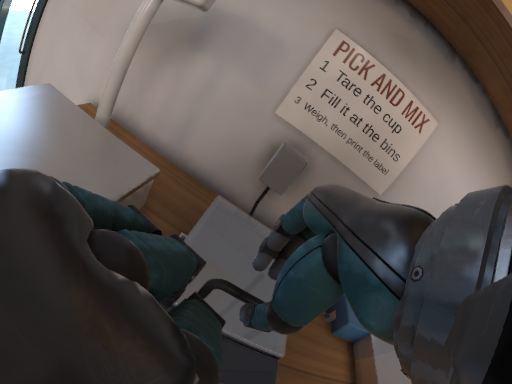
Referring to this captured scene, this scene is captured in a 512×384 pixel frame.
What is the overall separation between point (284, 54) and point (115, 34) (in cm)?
44.5

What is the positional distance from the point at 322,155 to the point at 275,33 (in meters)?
0.27

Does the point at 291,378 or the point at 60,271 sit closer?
the point at 60,271

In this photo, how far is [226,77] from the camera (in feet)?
1.41

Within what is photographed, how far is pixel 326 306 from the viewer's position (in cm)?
8.6

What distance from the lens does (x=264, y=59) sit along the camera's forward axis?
0.40 metres

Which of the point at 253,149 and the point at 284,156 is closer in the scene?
the point at 284,156

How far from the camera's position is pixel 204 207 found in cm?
46.8

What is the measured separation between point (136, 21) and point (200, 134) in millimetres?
289

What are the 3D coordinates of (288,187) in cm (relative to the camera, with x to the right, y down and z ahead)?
(6.6, -0.9, 45.6)

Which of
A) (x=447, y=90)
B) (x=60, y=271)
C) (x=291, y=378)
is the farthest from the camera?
(x=447, y=90)

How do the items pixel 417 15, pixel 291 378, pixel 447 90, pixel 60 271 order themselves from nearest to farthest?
pixel 60 271 → pixel 291 378 → pixel 417 15 → pixel 447 90

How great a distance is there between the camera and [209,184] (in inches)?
21.17

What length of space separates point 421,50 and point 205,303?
21.92 inches

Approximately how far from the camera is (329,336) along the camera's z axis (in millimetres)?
365

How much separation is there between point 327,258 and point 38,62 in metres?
1.05

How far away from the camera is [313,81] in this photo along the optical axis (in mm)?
400

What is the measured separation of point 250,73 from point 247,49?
53 millimetres

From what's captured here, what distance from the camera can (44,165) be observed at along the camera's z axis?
0.564 ft

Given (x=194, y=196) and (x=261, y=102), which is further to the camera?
(x=194, y=196)

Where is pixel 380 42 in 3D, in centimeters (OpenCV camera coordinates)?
(25.0, -30.1, 34.0)

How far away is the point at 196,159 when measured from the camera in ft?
1.70

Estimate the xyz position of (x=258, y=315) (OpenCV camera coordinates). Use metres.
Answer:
(0.001, 0.071, 0.117)
